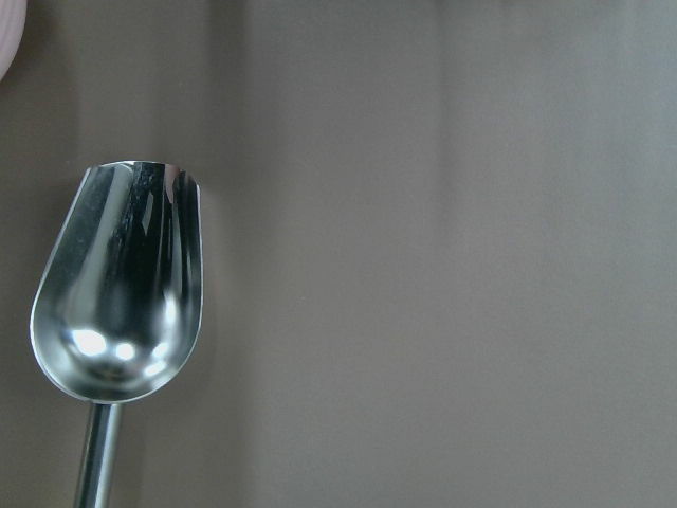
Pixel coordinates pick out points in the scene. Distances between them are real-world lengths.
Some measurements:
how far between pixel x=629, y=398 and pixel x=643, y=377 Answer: 1.8 cm.
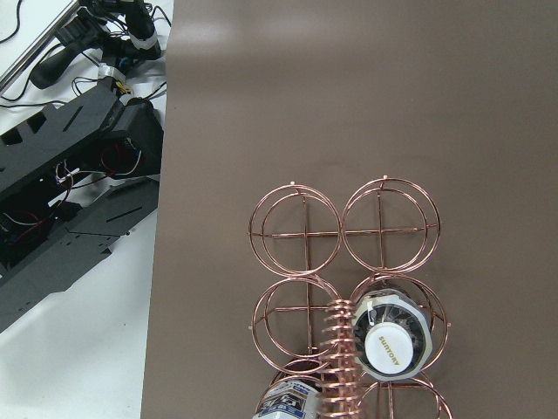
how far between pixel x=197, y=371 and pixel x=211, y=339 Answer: 4.2 cm.
